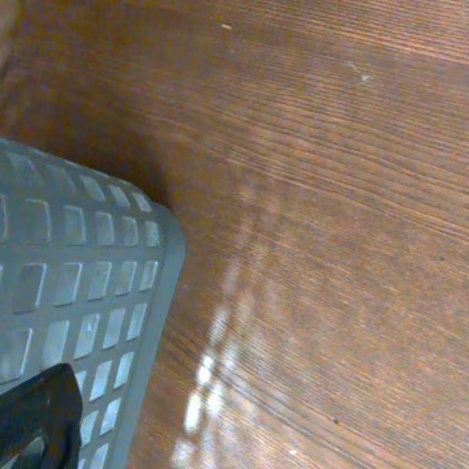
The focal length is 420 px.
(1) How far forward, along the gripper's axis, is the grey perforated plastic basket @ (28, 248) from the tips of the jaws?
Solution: 10.3cm
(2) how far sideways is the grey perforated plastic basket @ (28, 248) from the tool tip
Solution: left 12.3cm
